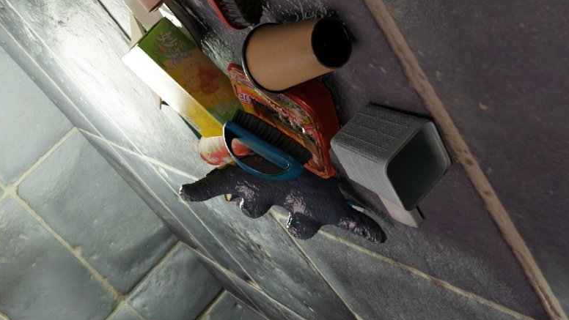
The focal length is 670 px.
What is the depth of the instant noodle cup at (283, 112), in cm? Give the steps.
Edge pixels: (227, 70), (335, 173)
Real size parallel to the image plane ≈ 21.7 cm
Apparent size = √((335 − 227)² + (173 − 70)²) = 149 px
Distance from the camera = focal length × real size / apparent size = 670 × 21.7 / 149 = 97.6 cm
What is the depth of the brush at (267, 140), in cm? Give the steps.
Edge pixels: (223, 127), (302, 174)
Real size parallel to the image plane ≈ 13.0 cm
Apparent size = √((302 − 223)² + (174 − 127)²) = 92 px
Distance from the camera = focal length × real size / apparent size = 670 × 13.0 / 92 = 94.7 cm
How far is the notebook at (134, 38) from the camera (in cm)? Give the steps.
Edge pixels: (135, 16), (155, 104)
Real size parallel to the image plane ≈ 17.9 cm
Apparent size = √((155 − 135)² + (104 − 16)²) = 90 px
Distance from the camera = focal length × real size / apparent size = 670 × 17.9 / 90 = 133.3 cm
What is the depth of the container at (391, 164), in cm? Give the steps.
Edge pixels: (350, 118), (437, 183)
Real size parallel to the image plane ≈ 13.5 cm
Apparent size = √((437 − 350)² + (183 − 118)²) = 109 px
Distance from the camera = focal length × real size / apparent size = 670 × 13.5 / 109 = 83.0 cm
